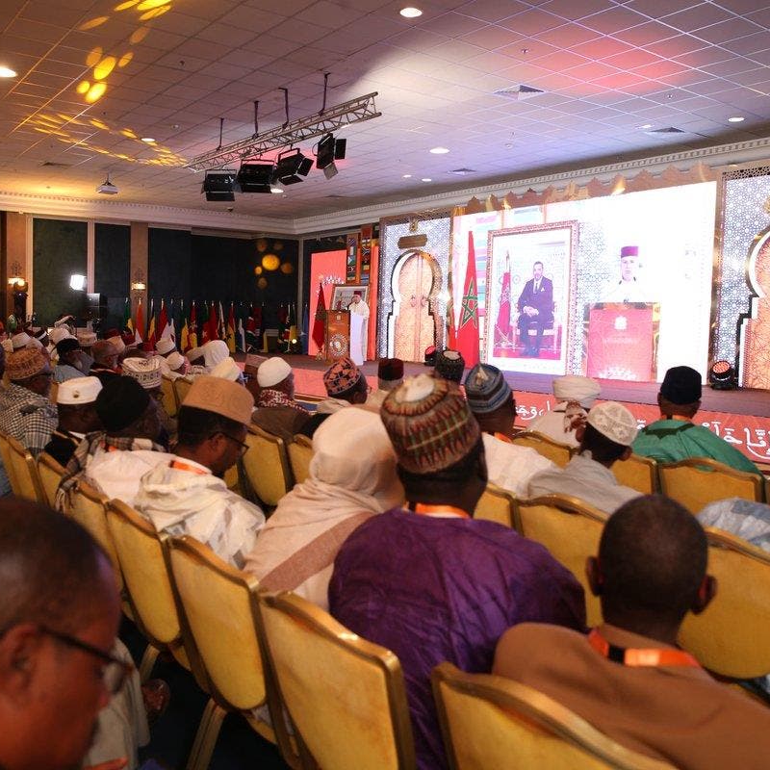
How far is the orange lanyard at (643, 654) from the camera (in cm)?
121.0
